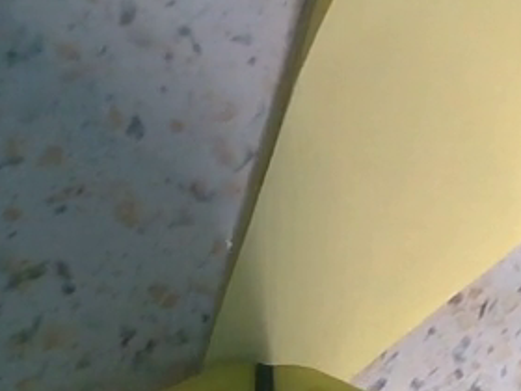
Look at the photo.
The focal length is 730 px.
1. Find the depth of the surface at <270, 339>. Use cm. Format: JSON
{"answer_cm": 9.5}
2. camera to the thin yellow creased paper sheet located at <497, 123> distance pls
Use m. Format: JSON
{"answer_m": 0.098}
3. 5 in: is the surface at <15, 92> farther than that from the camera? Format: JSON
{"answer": false}
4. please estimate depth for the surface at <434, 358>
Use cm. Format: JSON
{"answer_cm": 11.3}
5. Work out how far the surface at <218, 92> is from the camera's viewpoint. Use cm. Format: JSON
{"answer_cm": 8.1}
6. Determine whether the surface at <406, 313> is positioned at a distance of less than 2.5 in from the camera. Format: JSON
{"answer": false}
